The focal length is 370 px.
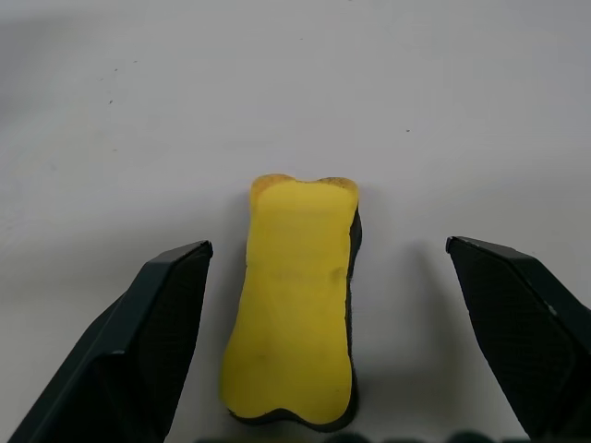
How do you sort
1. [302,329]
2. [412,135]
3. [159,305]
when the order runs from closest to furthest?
[159,305], [302,329], [412,135]

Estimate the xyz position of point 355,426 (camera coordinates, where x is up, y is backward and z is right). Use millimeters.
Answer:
(-53, -93, 17)

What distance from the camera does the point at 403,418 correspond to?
92 mm

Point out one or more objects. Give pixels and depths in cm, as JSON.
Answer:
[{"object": "eraser", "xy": [293, 309], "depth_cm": 9.6}]

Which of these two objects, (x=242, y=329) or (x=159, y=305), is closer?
(x=159, y=305)

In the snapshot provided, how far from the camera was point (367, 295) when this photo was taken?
0.110m

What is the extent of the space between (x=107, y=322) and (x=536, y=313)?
3.05 inches

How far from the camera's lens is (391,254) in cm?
11.8

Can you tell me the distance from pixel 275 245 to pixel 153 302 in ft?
0.149

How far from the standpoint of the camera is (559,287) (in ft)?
0.222

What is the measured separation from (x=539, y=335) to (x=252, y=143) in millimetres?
120

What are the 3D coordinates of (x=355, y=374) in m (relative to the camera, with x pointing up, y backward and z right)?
(-0.042, -0.100, 0.018)

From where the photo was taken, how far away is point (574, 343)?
5.9cm

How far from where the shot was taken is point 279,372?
0.088 m

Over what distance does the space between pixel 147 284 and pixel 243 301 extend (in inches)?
1.36

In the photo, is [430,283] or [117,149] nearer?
[430,283]

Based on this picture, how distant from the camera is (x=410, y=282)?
4.39 inches

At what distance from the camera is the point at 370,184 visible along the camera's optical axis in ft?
0.450
